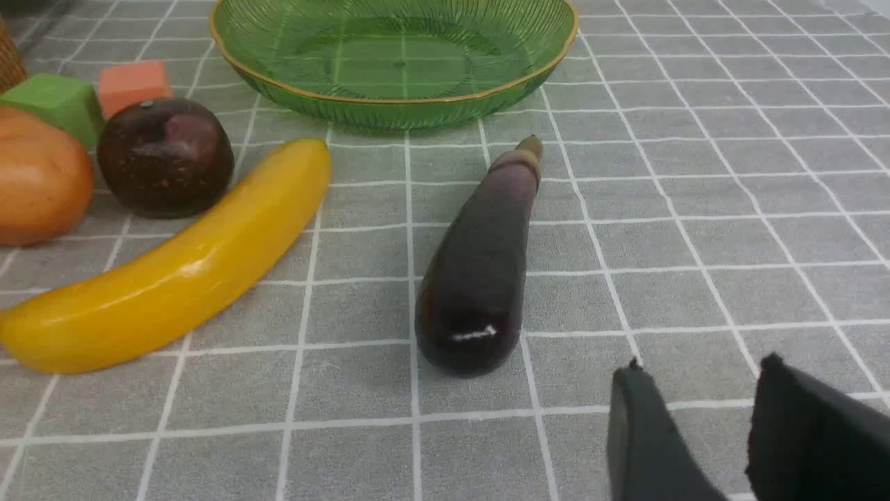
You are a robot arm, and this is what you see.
Suppose the camera sits at the origin with axes x right, y down, z forward. Where, in cm, is the eggplant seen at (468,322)? Answer: (0.4, 2.2, 23.0)
quick one: x, y, z of the banana from the camera in cm? axes x right, y down, z forward. Answer: (-14.2, 2.4, 24.2)
